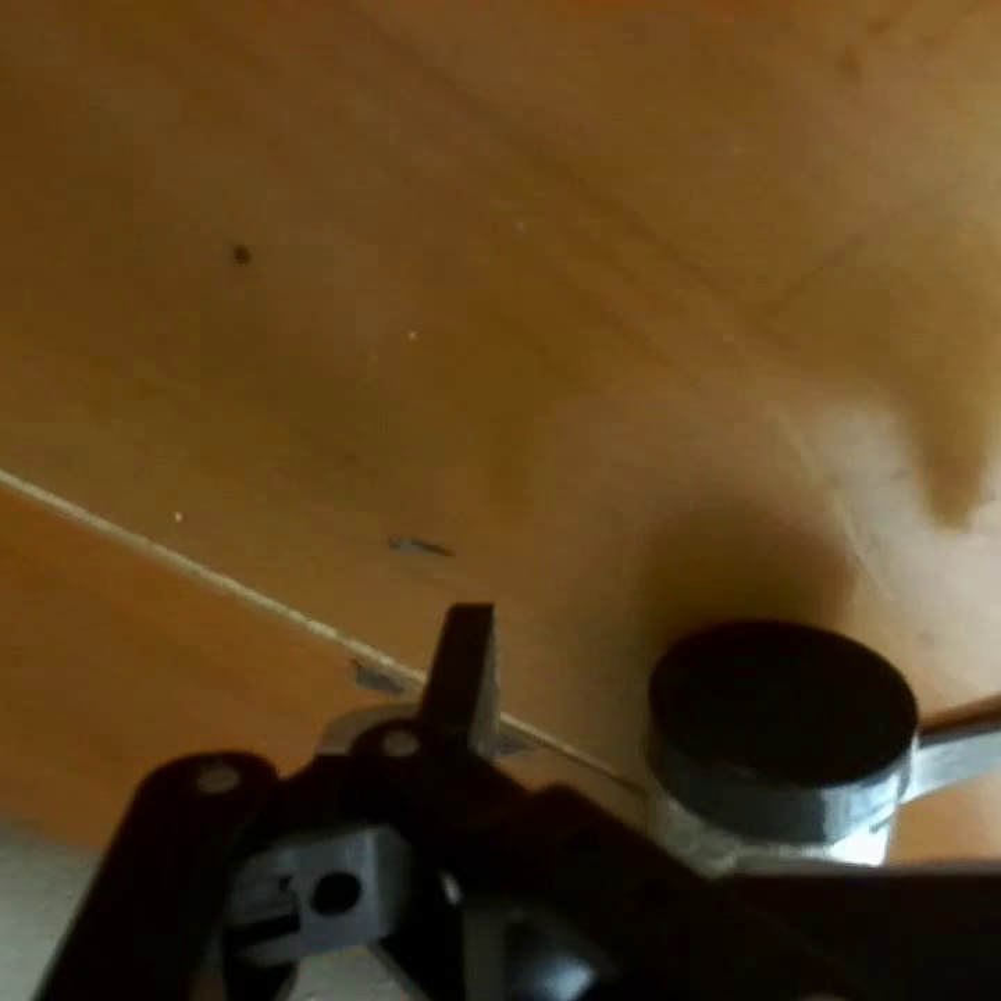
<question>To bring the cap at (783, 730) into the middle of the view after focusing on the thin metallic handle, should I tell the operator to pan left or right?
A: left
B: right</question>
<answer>A</answer>
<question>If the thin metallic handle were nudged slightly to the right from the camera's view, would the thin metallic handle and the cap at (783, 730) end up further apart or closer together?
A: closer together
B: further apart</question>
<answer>B</answer>
